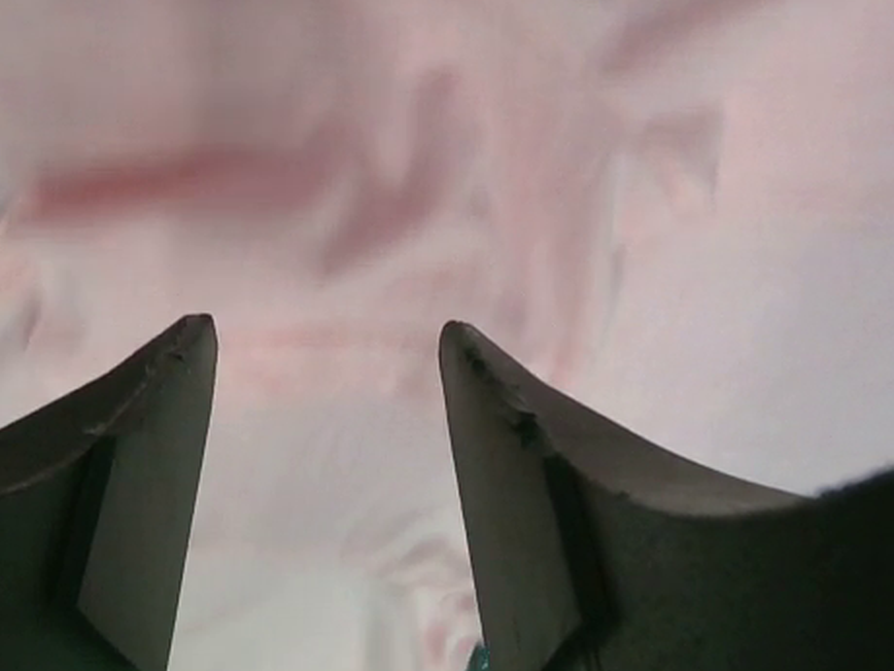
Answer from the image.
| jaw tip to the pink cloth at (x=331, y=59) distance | 7 cm |
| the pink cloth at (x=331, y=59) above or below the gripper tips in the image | above |
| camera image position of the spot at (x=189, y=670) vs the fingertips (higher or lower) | lower |
